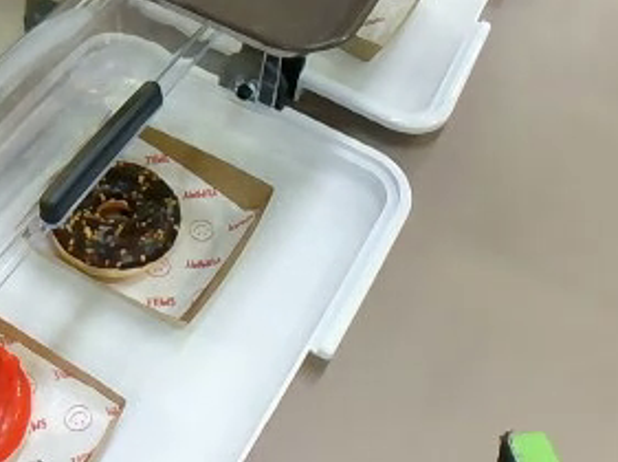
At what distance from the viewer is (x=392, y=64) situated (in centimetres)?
70.6

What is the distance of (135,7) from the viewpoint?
67.7 centimetres

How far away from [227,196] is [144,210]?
0.066 metres

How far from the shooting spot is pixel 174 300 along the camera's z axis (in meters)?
0.536

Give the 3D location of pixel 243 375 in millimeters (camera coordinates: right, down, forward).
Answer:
(-42, 95, 517)

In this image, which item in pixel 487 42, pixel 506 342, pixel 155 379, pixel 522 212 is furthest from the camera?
pixel 487 42

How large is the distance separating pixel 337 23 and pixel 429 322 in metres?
0.242

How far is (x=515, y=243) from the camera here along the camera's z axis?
638 millimetres

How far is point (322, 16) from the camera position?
1.456ft

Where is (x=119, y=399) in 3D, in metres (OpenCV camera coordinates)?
(-0.116, 0.104, 0.475)

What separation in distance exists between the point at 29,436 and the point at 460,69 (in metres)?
0.476

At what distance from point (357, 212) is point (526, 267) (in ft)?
0.483

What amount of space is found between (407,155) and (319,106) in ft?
0.277

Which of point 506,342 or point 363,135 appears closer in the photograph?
point 506,342

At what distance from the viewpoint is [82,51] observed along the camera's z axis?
619mm

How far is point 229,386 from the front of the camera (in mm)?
511

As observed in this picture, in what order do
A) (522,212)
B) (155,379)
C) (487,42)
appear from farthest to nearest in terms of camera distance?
(487,42) > (522,212) > (155,379)

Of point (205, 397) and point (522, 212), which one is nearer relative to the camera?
point (205, 397)

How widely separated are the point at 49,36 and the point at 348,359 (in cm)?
34.7

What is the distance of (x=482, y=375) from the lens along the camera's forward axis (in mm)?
566

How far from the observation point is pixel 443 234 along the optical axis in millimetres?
628

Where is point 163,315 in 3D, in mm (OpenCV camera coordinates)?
(-95, 56, 514)

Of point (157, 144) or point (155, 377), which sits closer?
point (155, 377)
